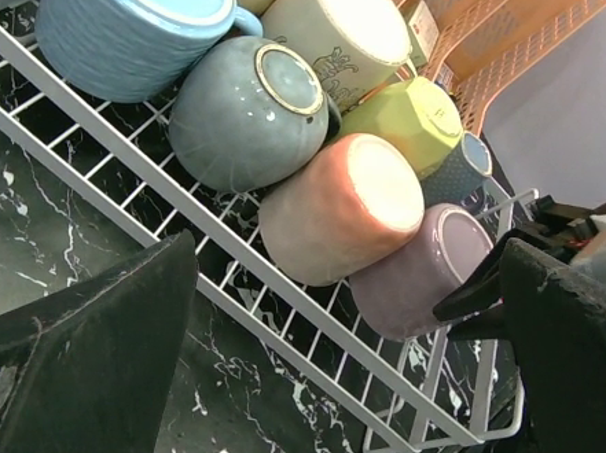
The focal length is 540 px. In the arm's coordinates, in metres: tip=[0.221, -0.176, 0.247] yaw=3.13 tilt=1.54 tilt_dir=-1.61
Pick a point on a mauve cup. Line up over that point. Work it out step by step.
Mauve cup: at (396, 293)
Going straight down, the gripper lands at: (50, 412)
Gap right in the picture ≈ 0.183 m
Gap up in the picture ≈ 0.100 m
Picture right, in the arm's axes = (cos(yaw), sin(yaw)) = (cos(3.13), sin(3.13)) = (-1.000, 0.012)
Picture up, in the arm's axes = (-sin(yaw), cos(yaw)) = (-0.012, -1.000)
Move = gap right × picture right + gap up × picture up = 0.183 × (-1.000, 0.012) + 0.100 × (-0.012, -1.000) = (-0.184, -0.098) m
New position = tip + move = (0.221, -0.176) + (-0.184, -0.098) = (0.037, -0.274) m
Distance to move = √((-0.184)² + (-0.098)²) = 0.208 m
Lined up before the move (within 0.02 m)? 0.208 ≥ 0.02, so no
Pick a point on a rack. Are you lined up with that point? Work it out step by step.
Rack: at (393, 375)
Going straight down, the gripper lands at: (50, 412)
Gap right in the picture ≈ 0.153 m
Gap up in the picture ≈ 0.029 m
Picture right, in the arm's axes = (cos(yaw), sin(yaw)) = (cos(3.13), sin(3.13)) = (-1.000, 0.012)
Picture up, in the arm's axes = (-sin(yaw), cos(yaw)) = (-0.012, -1.000)
Move = gap right × picture right + gap up × picture up = 0.153 × (-1.000, 0.012) + 0.029 × (-0.012, -1.000) = (-0.153, -0.027) m
New position = tip + move = (0.221, -0.176) + (-0.153, -0.027) = (0.068, -0.203) m
Distance to move = √((-0.153)² + (-0.027)²) = 0.155 m
Lined up (within 0.02 m)? 0.155 ≥ 0.02, so no
